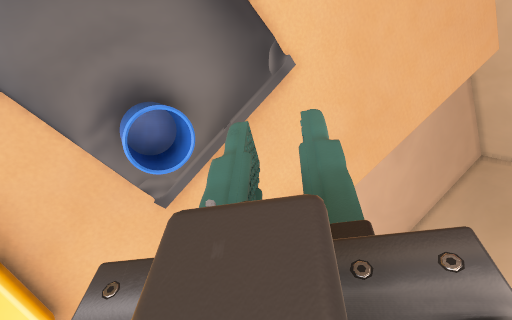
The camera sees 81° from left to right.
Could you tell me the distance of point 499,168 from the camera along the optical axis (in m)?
2.00

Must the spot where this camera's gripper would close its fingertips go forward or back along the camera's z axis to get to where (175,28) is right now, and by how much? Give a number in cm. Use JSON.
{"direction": "forward", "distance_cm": 15.0}

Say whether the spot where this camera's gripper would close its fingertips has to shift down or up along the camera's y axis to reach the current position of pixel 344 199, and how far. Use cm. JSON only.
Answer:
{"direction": "down", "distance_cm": 2.4}

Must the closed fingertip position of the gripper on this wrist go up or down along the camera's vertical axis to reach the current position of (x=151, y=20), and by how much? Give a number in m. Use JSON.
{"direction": "up", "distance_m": 0.127}

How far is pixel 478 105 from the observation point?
1922 mm

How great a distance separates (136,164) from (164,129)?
0.07 meters

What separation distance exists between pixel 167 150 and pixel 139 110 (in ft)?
0.26

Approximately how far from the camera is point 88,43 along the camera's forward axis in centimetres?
27.9

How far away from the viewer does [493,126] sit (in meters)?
1.94

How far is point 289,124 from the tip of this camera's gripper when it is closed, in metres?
0.28

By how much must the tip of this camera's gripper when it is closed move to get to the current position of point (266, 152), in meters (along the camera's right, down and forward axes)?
(0.003, 0.001, 0.266)

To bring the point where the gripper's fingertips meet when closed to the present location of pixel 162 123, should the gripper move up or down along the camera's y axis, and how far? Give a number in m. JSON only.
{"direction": "up", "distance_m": 0.030}

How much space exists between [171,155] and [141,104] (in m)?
0.06

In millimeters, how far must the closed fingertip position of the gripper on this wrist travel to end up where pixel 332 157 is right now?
50

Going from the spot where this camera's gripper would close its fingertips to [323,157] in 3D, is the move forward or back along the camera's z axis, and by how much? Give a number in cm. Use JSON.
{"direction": "back", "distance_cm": 4.5}

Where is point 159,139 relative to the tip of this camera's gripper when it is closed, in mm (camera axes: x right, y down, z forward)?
(-122, -12, 182)

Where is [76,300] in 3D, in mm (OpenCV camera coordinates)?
(-212, 166, 352)

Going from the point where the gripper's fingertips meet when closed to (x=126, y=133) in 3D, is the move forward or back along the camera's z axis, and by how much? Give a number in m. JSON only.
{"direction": "forward", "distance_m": 0.113}

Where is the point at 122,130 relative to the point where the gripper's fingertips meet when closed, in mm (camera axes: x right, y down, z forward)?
(-137, -16, 123)

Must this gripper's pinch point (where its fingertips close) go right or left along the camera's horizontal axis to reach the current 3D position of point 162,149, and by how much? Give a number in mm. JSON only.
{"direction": "left", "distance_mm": 120}
